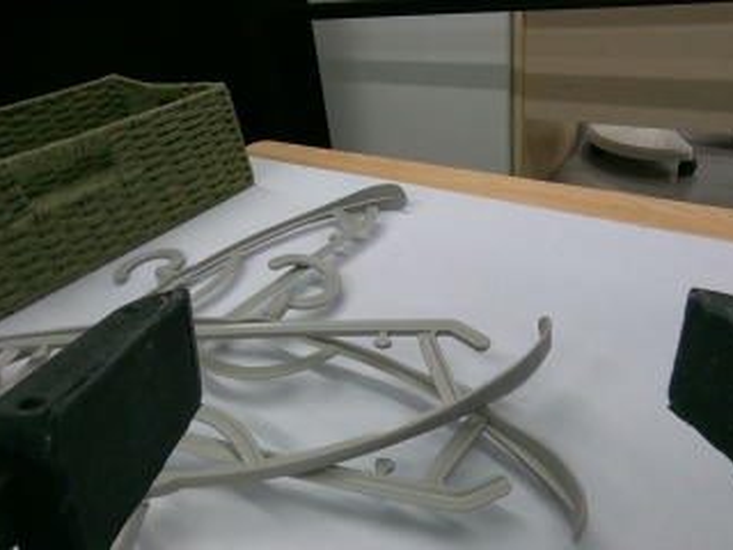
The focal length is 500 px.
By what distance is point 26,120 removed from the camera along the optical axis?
2.081 ft

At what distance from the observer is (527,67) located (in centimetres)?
139.9

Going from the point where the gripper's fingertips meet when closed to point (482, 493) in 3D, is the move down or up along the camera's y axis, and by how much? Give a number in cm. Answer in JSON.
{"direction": "down", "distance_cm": 9.2}

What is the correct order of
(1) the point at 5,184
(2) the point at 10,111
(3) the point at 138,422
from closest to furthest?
1. (3) the point at 138,422
2. (1) the point at 5,184
3. (2) the point at 10,111

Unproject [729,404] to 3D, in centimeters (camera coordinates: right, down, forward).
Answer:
(5.9, 2.1, 7.8)

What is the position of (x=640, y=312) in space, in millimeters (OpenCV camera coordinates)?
(183, 25, 323)

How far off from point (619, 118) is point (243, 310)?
4.297ft

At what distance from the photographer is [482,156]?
1.605m

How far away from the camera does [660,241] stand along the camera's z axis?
384 mm

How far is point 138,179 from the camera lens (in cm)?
50.5

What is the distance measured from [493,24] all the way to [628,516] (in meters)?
1.431

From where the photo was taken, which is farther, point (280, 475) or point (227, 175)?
point (227, 175)

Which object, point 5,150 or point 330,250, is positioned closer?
point 330,250

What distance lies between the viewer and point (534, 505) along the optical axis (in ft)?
0.758

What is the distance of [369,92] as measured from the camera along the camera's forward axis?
1.712m

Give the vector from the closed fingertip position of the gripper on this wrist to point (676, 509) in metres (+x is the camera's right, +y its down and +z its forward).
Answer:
(0.126, 0.100, 0.105)

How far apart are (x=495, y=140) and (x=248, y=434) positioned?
4.748 ft

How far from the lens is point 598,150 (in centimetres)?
191.6

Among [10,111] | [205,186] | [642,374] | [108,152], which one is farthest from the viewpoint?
[10,111]

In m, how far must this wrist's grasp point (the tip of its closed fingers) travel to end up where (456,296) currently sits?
0.264

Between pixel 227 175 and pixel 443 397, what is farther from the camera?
pixel 227 175

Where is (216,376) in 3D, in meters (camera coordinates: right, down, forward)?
(-0.101, 0.069, 0.342)

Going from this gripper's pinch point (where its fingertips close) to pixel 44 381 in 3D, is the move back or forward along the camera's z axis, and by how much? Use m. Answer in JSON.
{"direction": "back", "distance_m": 0.048}

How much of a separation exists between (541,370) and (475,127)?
139.1 cm

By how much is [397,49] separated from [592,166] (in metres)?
0.846

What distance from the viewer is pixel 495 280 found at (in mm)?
378

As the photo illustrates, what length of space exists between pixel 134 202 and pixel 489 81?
1235mm
